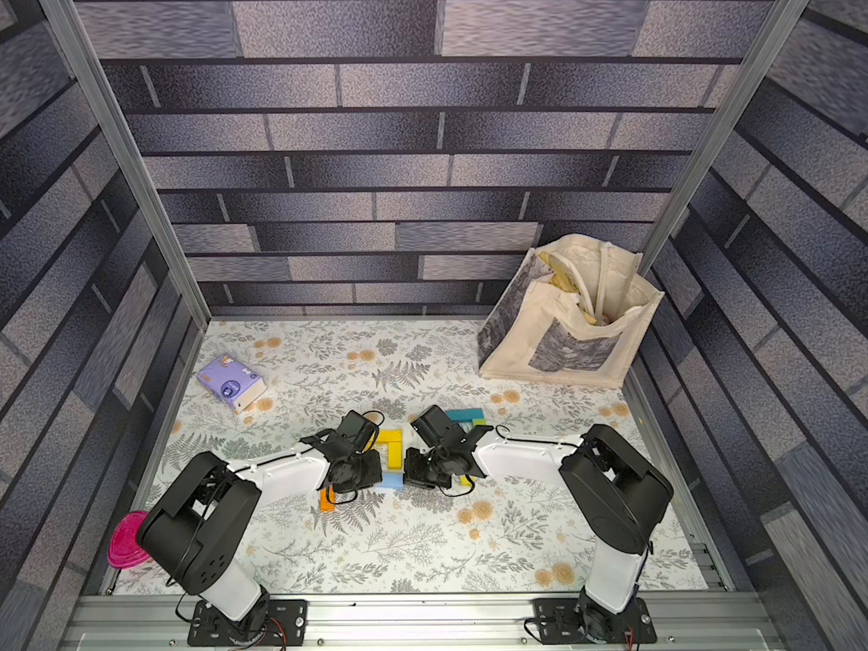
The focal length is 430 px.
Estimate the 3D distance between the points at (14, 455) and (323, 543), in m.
0.53
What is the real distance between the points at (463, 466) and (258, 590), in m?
0.37
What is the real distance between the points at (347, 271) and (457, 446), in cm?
62.9
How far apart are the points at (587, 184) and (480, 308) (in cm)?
41.9
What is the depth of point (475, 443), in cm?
68.8
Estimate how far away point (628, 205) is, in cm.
100.9
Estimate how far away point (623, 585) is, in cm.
59.0
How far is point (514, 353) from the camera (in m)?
1.03
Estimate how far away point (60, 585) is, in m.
0.73
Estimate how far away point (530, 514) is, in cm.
87.9
